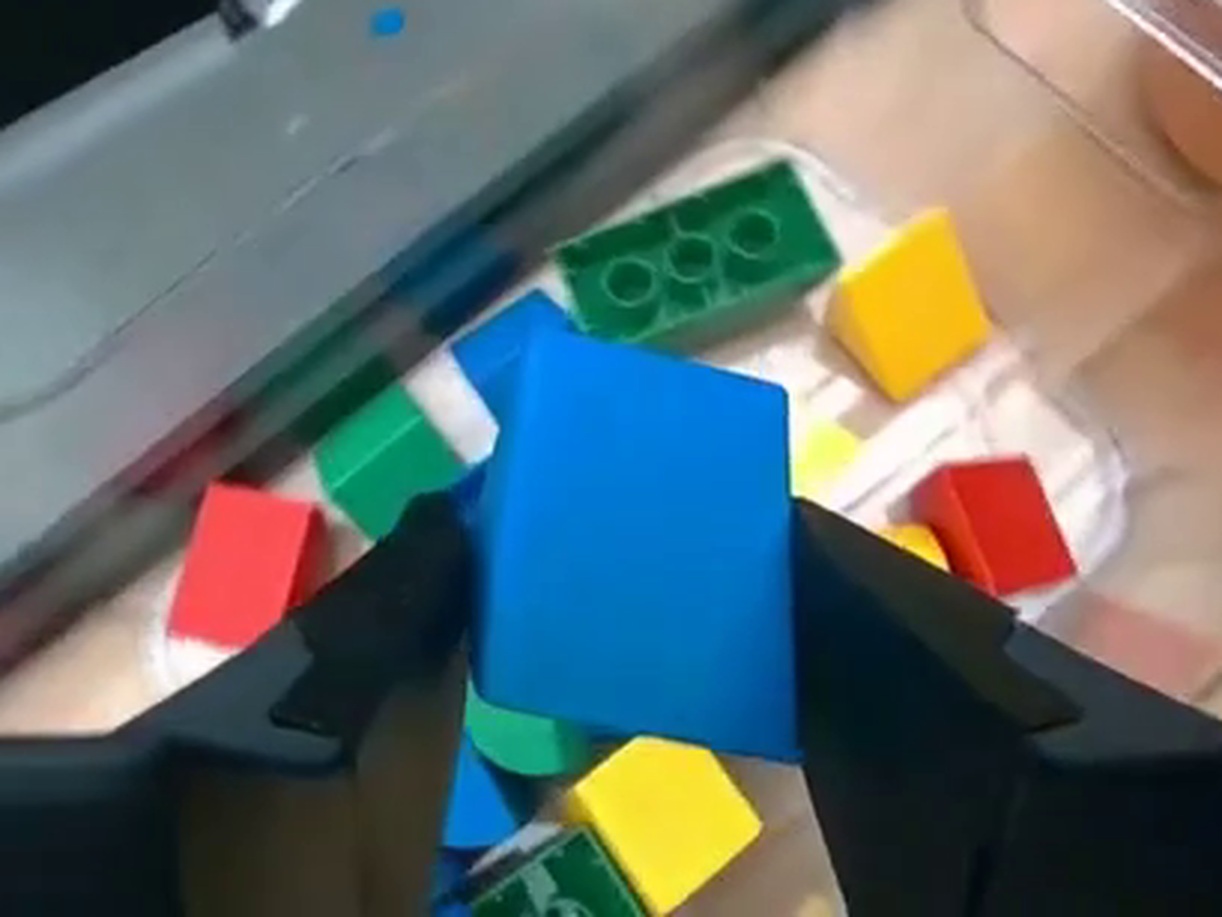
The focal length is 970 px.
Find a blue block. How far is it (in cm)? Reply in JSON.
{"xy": [631, 539], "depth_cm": 9.3}
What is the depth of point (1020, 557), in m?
0.202
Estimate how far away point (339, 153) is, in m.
1.266
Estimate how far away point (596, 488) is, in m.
0.095
